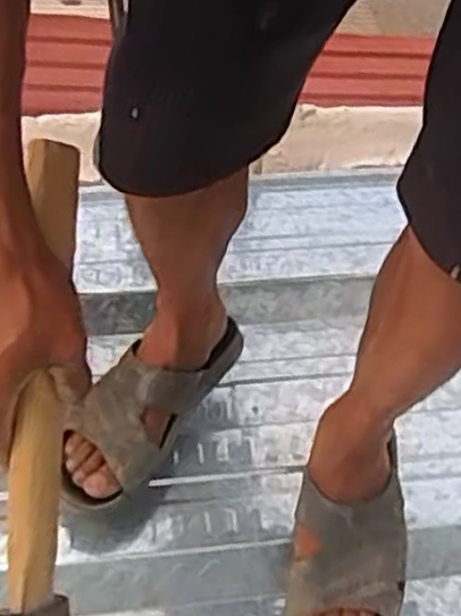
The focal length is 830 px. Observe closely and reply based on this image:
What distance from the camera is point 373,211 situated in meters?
1.13

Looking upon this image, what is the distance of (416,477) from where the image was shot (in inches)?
34.81

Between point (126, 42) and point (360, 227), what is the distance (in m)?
0.68

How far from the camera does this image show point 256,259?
42.02 inches

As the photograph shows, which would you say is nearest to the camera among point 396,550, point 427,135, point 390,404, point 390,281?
point 427,135

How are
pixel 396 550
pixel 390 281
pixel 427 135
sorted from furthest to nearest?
pixel 396 550, pixel 390 281, pixel 427 135

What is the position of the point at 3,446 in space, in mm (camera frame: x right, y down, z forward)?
(-141, 85, 531)

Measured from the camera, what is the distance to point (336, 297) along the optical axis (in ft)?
3.42

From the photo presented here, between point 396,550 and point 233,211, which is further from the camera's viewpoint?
point 396,550

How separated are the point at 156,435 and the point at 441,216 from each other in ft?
1.46

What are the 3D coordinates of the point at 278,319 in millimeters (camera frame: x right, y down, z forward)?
(62, 13, 1070)

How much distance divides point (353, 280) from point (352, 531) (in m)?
0.33

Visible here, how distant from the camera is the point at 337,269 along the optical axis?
1.06 meters

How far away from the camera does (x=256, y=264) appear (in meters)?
1.06

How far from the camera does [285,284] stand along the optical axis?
104.5cm

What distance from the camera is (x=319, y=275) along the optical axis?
3.461ft

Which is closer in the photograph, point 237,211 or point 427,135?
point 427,135

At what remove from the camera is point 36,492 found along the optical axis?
54.0cm

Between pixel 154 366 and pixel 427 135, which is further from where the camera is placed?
pixel 154 366

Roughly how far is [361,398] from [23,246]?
0.36 meters

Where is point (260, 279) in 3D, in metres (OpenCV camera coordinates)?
(0.038, -0.038, 1.051)

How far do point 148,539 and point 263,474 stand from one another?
5.33 inches

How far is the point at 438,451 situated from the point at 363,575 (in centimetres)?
17.4
